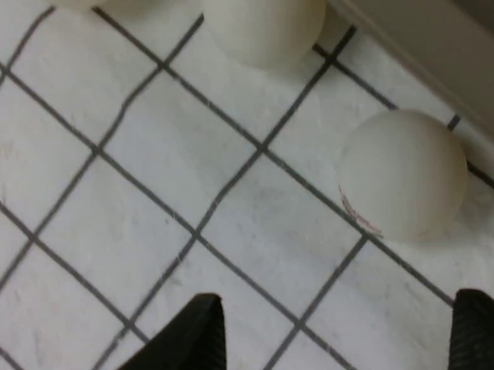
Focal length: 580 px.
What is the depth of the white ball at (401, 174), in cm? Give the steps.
Real size ≈ 3.9 cm
Opposite edges: (341, 158), (465, 192)
Size in pixels = sqrt((465 - 341)^2 + (192 - 158)^2) = 129 px
Distance from the camera = focal length * real size / size in pixels = 580 * 3.9 / 129 = 17.5 cm
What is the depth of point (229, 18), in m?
0.186
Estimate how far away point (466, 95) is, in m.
0.105
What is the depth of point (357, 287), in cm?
19.7
